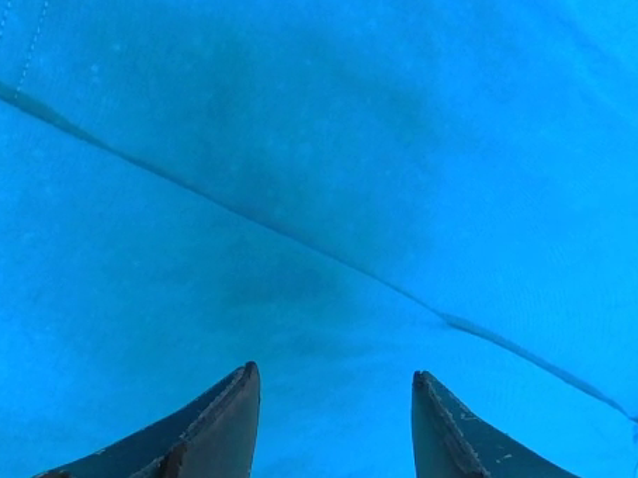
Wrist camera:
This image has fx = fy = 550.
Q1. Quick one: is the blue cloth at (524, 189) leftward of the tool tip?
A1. Nope.

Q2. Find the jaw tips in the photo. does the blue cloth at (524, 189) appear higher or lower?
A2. Higher.

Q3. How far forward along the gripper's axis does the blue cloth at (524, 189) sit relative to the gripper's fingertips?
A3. ~9.8 centimetres.

